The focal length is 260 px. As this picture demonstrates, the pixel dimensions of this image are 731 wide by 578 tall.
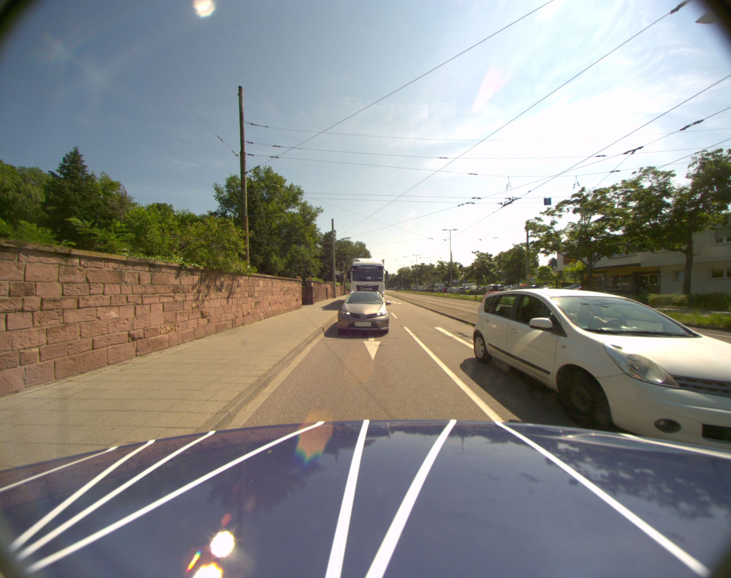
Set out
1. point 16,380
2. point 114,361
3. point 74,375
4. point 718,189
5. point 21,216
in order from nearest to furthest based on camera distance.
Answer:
1. point 16,380
2. point 74,375
3. point 114,361
4. point 718,189
5. point 21,216

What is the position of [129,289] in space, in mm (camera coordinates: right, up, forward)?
(-4590, 50, 4964)

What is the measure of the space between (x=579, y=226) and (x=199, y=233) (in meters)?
28.9

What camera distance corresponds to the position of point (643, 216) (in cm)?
1898

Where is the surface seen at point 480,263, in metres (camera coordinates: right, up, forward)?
(22.08, 5.51, 49.75)

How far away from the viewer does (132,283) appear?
5.02m

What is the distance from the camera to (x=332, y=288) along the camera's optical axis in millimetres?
33832

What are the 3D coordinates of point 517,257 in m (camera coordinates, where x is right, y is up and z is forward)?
(29.35, 6.75, 50.09)

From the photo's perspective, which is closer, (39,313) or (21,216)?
(39,313)

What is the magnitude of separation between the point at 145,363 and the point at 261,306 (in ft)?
19.1

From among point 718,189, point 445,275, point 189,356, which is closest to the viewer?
point 189,356

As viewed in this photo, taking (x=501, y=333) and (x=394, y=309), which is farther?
(x=394, y=309)

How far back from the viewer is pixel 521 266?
158 ft

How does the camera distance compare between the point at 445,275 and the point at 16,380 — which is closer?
the point at 16,380

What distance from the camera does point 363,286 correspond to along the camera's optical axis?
1732 cm

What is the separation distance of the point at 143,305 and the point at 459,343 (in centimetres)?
799

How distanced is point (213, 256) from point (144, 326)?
2959 mm

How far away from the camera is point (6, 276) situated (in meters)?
3.27

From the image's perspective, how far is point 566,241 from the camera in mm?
26203

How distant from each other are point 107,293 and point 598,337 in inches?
320

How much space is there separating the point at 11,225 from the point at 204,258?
92.1 feet

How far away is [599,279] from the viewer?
34793 millimetres

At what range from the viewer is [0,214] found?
2311 centimetres
